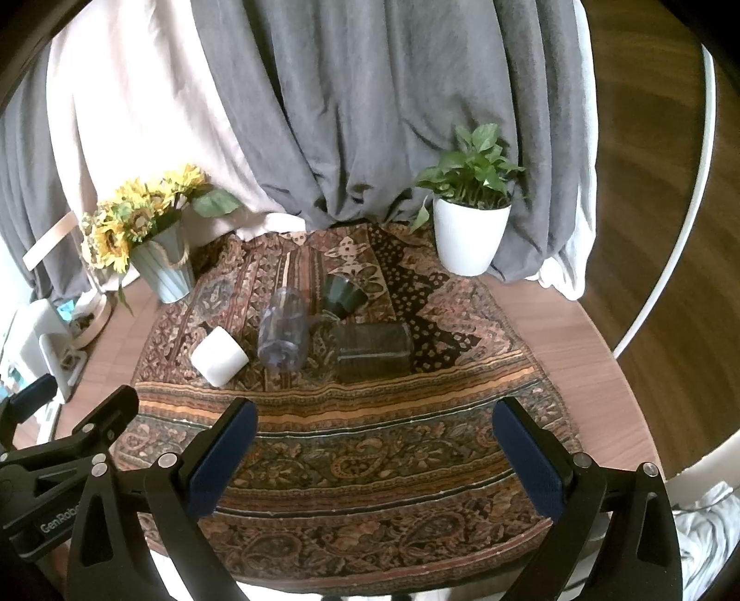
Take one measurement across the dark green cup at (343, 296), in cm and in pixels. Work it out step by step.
Real size ≈ 6.7 cm
Endpoints: (323, 295), (367, 299)
Apparent size = √((367 - 323)² + (299 - 295)²) = 44 px
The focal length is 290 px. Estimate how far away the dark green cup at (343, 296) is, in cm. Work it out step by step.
Distance = focal length × real size / apparent size = 290 × 6.7 / 44 = 44.2 cm
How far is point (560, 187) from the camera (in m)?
0.364
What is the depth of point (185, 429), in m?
0.313
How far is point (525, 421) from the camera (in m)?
0.083
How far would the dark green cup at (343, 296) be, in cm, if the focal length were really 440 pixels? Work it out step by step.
Distance = focal length × real size / apparent size = 440 × 6.7 / 44 = 67.0 cm
